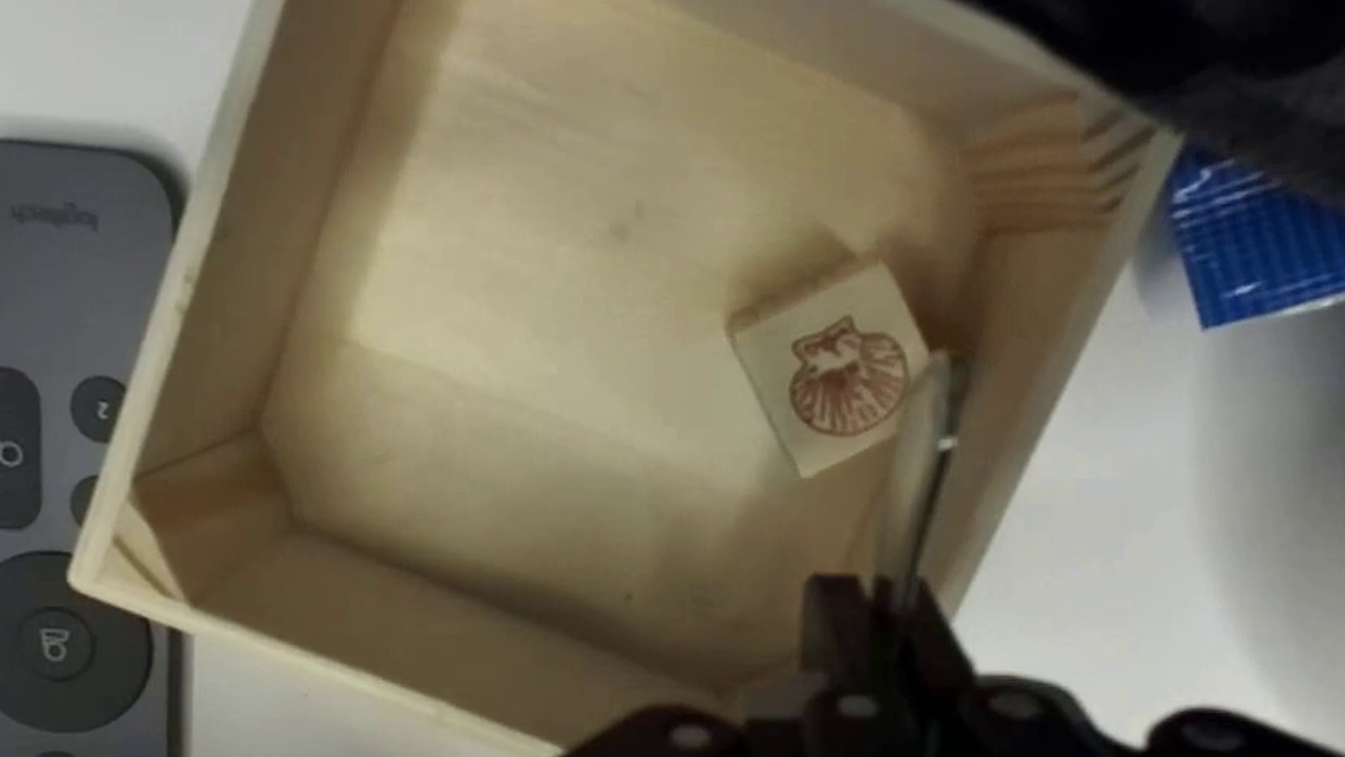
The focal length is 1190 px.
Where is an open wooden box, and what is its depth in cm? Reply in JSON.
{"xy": [331, 657], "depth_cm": 19.7}
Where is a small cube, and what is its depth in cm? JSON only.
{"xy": [838, 380], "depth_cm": 20.9}
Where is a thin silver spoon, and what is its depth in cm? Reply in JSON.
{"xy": [919, 487], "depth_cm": 15.7}
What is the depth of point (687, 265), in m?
0.23
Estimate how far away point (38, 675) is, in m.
0.24
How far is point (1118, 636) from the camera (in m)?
0.25
